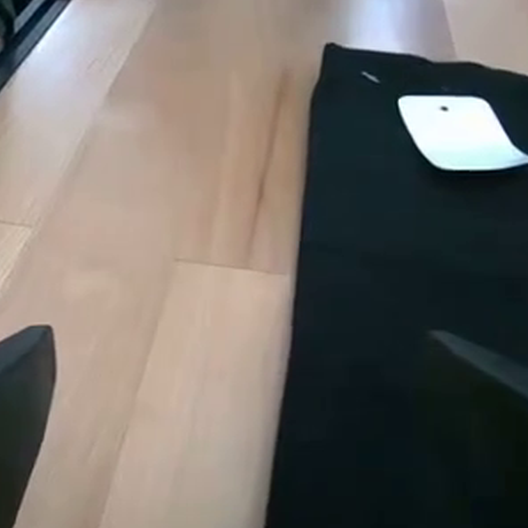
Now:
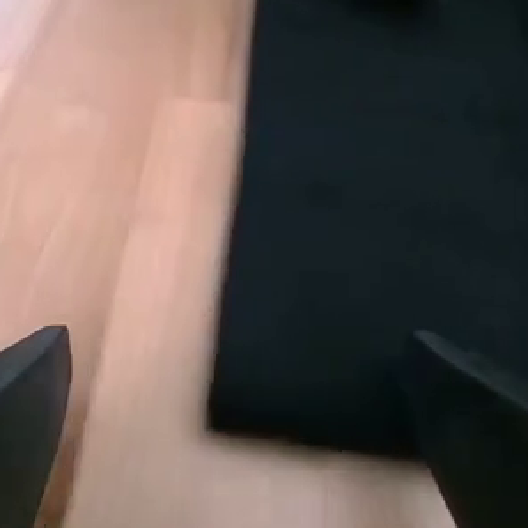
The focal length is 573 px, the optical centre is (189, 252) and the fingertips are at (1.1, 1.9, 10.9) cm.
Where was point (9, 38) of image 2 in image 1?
[30, 195]
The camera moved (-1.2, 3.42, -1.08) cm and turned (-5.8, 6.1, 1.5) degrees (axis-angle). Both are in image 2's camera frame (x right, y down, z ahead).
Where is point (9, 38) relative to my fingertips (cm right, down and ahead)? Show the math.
In image 1: (30, 195)
Lens distortion: small
With the camera's turn undone = (30, 195) rotated by (5.8, -6.1, -1.5) degrees = (-43, 138)
Shift in y = 138 - 38 = 100 px
Pixels from centre = 138 - 252 = -114 px
Depth = (focal length · move down - pixels from centre · move ahead) / shift = (573 · 3.42 - (-114) · (-1.08)) / 100 = (1959.66 - 123.12) / 100 = 1836.54 / 100 = 18.4 cm
Right of the camera = (x - centre x) · depth / focal length = (9 - 189) · 18.4 / 573 = -5.8 cm
Down from the camera = (y - centre y) · depth / focal length = (38 - 252) · 18.4 / 573 = -6.9 cm
Offset = (right, down, depth) - fingertips = (-5.8, -6.9, 18.4) - (1.1, 1.9, 10.9) = (-6.9, -8.8, 7.5) cm
If I closed now, would that point be between the fingertips? no
